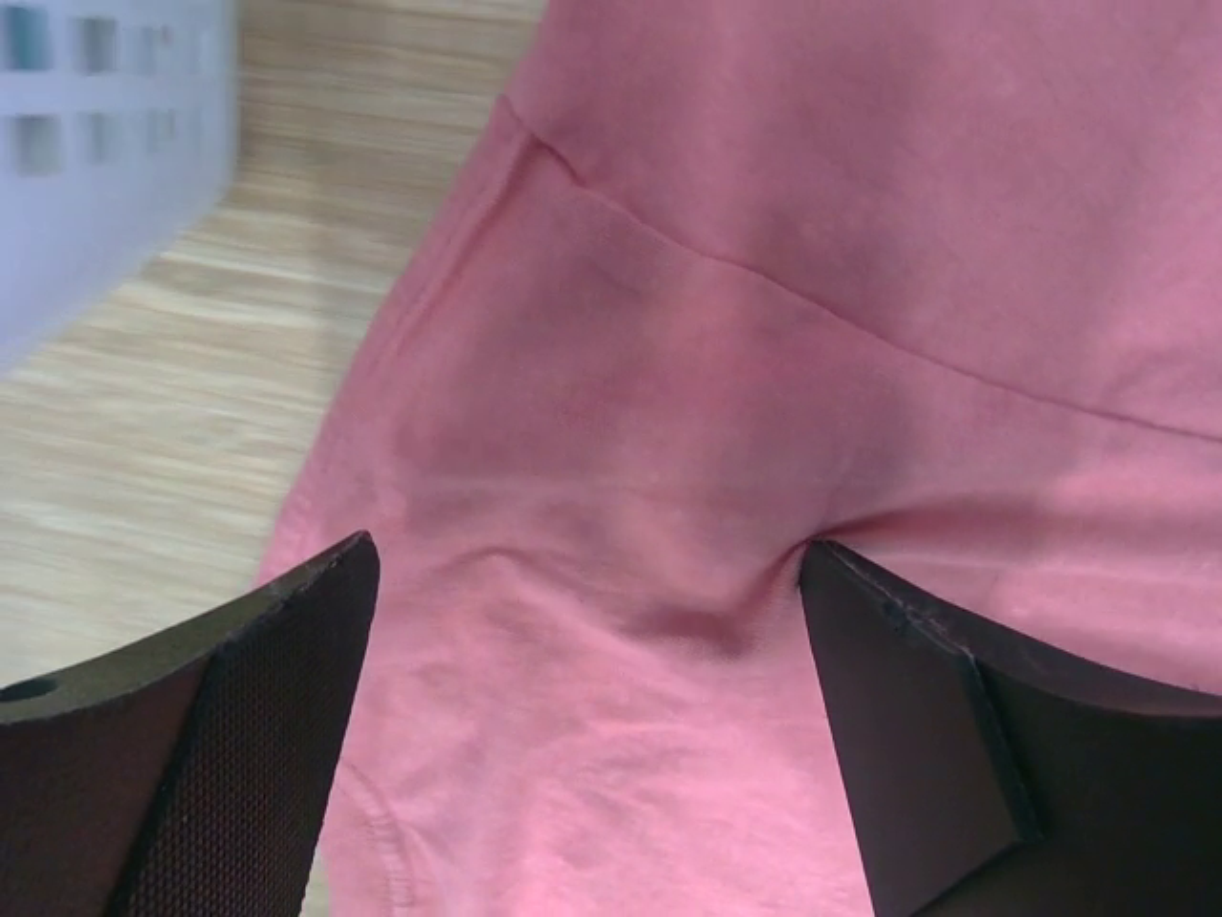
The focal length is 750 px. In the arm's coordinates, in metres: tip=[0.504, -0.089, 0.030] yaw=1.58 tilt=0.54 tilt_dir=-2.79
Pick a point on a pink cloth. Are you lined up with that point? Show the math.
Pink cloth: at (778, 272)
Spot straight below the gripper: (605, 533)
Offset right in the picture ~ 0.031 m
Offset up in the picture ~ 0.055 m
Picture right, in the arm's axes = (cos(yaw), sin(yaw)) = (cos(1.58), sin(1.58)) = (-0.009, 1.000)
Picture up, in the arm's axes = (-sin(yaw), cos(yaw)) = (-1.000, -0.009)
Move = offset right * picture right + offset up * picture up = 0.031 * (-0.009, 1.000) + 0.055 * (-1.000, -0.009) = (-0.055, 0.031) m
Goal = tip + move = (0.504, -0.089) + (-0.055, 0.031) = (0.449, -0.058) m
Length of the move = sqrt((-0.055)**2 + 0.031**2) = 0.063 m
Lined up (within 0.02 m)? 0.063 >= 0.02, so no
